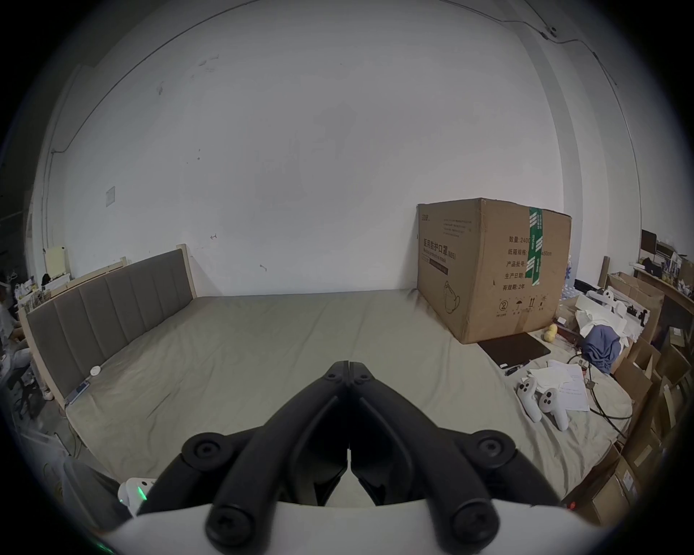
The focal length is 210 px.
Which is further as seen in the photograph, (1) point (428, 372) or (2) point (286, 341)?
(2) point (286, 341)

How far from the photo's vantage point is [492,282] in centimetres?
56.8

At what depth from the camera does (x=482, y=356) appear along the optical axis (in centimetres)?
55.5

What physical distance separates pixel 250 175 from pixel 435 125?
1130 mm

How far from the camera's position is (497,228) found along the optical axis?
20.34 inches

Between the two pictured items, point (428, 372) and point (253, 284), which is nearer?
point (428, 372)

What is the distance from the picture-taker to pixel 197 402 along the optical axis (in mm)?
398

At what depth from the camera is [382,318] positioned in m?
0.867

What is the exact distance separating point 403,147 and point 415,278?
776 mm

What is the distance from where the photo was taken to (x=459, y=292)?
0.682m

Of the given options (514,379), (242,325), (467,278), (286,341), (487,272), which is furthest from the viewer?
(242,325)

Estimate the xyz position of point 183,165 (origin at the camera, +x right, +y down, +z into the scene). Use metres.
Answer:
(-1.121, -0.774, 0.978)

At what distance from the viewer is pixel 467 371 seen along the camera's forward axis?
502 millimetres

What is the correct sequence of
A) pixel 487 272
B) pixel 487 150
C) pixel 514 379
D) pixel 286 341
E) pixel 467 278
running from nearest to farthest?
pixel 514 379 < pixel 487 272 < pixel 467 278 < pixel 286 341 < pixel 487 150

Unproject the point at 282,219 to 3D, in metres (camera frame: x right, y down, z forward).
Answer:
(-0.364, -0.334, 1.110)

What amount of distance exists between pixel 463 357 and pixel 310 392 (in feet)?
2.175

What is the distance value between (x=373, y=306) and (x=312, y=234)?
1.724 feet

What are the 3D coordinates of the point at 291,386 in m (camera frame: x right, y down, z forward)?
(-0.151, 0.298, 0.503)

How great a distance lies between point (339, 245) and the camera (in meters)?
1.154

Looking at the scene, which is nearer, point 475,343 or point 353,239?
point 475,343

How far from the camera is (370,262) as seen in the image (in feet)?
3.879

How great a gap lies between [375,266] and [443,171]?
2.304 feet

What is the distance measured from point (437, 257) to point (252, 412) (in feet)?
2.977
